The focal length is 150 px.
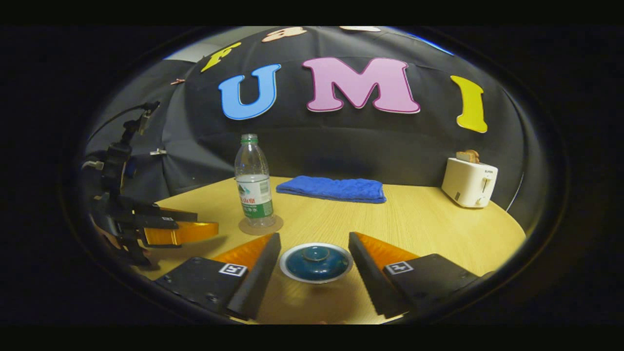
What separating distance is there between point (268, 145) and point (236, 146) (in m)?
0.199

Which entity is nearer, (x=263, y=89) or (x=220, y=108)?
(x=263, y=89)

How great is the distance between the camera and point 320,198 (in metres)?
0.428

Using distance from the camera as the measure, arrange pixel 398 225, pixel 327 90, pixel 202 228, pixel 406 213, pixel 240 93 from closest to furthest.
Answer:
pixel 202 228
pixel 398 225
pixel 406 213
pixel 327 90
pixel 240 93

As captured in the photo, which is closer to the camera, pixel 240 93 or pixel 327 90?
pixel 327 90

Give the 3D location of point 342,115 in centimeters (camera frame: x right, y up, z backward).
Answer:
(10.2, 27.0, -42.9)

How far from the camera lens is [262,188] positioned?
0.239 m

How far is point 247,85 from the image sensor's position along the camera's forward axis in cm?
41.6

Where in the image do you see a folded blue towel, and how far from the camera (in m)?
(334, 189), 0.457 m

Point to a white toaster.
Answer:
(469, 181)

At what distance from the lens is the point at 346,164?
1.716 ft

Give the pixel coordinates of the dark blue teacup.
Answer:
[316,263]

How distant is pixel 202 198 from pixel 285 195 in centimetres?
32.1

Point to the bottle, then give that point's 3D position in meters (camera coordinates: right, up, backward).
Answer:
(253, 183), at (-0.095, 0.008, -0.227)

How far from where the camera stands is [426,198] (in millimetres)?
377

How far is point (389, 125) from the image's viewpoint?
0.398m

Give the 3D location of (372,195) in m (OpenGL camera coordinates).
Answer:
(0.168, -0.025, -0.387)

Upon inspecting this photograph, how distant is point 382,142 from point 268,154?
446 mm

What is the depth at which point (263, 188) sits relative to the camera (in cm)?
24.3

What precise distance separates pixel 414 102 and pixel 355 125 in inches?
10.41

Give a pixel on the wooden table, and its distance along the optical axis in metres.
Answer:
(428, 224), 0.243 metres

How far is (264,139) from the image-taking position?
21.68 inches
